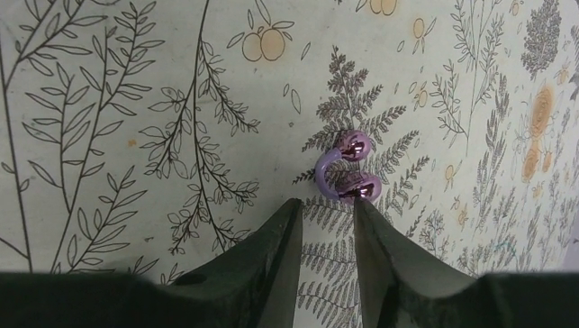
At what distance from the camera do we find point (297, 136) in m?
0.145

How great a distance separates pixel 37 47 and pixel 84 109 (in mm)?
17

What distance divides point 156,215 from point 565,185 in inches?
15.55

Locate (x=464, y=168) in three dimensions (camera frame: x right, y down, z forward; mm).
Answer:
(107, 3, 228)

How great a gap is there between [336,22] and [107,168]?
9.1 centimetres

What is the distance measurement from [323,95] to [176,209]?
0.219 ft

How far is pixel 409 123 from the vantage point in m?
0.184

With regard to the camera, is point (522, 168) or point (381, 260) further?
point (522, 168)

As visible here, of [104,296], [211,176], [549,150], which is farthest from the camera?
[549,150]

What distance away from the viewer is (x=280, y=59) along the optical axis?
5.21 inches

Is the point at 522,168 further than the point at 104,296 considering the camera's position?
Yes

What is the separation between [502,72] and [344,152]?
0.473 ft

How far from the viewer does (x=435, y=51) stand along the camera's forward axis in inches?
7.19

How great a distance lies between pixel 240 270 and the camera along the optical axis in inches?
3.12

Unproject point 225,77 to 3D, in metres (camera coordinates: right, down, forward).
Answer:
(-0.019, -0.027, 0.122)

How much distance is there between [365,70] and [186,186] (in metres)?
0.084

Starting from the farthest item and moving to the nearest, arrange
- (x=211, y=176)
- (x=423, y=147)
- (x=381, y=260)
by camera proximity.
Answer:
1. (x=423, y=147)
2. (x=211, y=176)
3. (x=381, y=260)

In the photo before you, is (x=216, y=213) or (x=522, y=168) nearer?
(x=216, y=213)

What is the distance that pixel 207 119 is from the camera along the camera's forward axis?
0.123m

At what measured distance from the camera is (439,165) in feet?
0.688

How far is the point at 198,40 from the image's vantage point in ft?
0.376

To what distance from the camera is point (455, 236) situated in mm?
242

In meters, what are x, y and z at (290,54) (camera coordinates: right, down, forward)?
(0.001, -0.038, 0.134)
